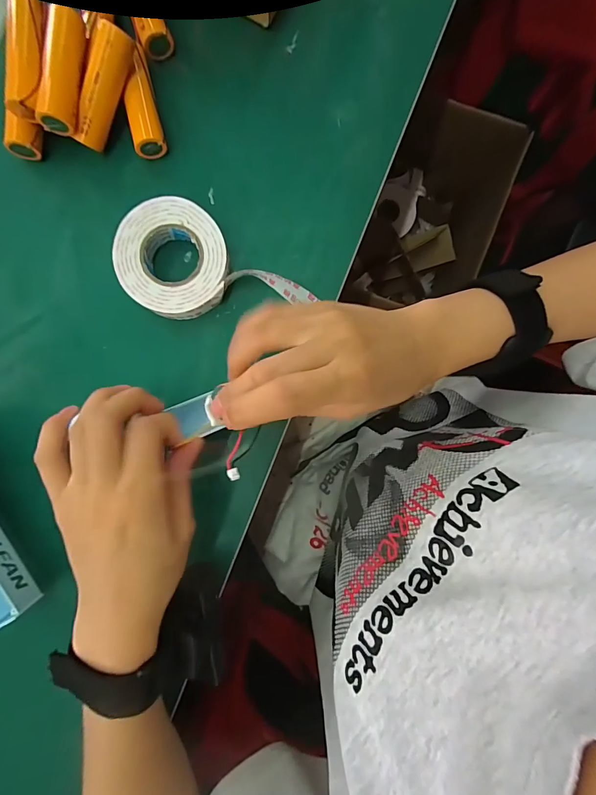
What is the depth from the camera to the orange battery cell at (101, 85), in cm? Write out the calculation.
Edge pixels: (116, 25), (93, 150)
Actual span across the view: about 8.4 cm
Span in pixels = sqrt((116 - 93)^2 + (150 - 25)^2) = 127 px
Focal length: about 390 px
Depth = focal length * actual span / span in pixels = 390 * 8.4 / 127 = 25.8 cm
